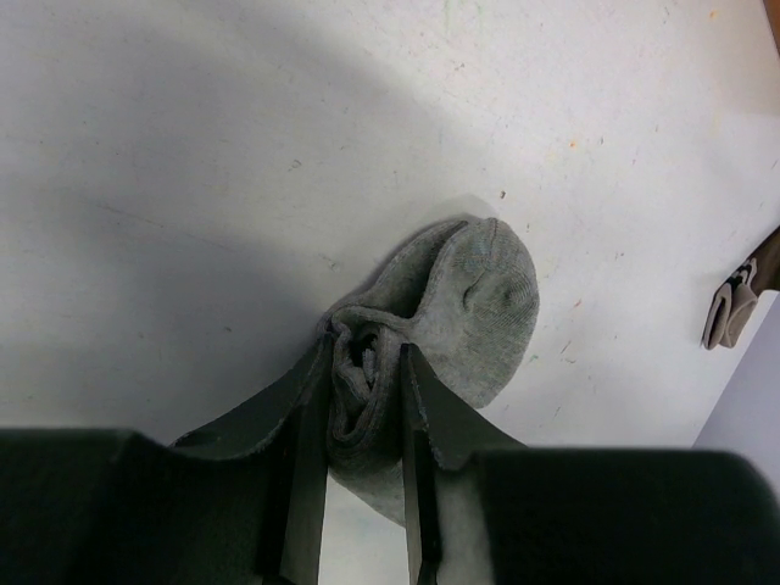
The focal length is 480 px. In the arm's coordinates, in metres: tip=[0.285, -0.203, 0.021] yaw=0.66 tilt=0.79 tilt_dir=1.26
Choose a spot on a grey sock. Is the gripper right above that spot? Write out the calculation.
Grey sock: pixel (456, 295)
Going straight down, the gripper lands at: (369, 352)
Offset right in the image ≈ 0.035 m
Offset up in the image ≈ 0.009 m
Image right, in the arm's axes = (cos(yaw), sin(yaw)) = (cos(0.66), sin(0.66)) = (0.790, 0.613)
Image up, in the arm's axes = (-sin(yaw), cos(yaw)) = (-0.613, 0.790)
Move = offset right · image right + offset up · image up = 0.035 · (0.790, 0.613) + 0.009 · (-0.613, 0.790) = (0.022, 0.029) m
Target = tip + move = (0.285, -0.203) + (0.022, 0.029) = (0.307, -0.174) m
Distance to move = √(0.022² + 0.029²) = 0.036 m
Lined up (within 0.02 m)? 0.036 ≥ 0.02, so no
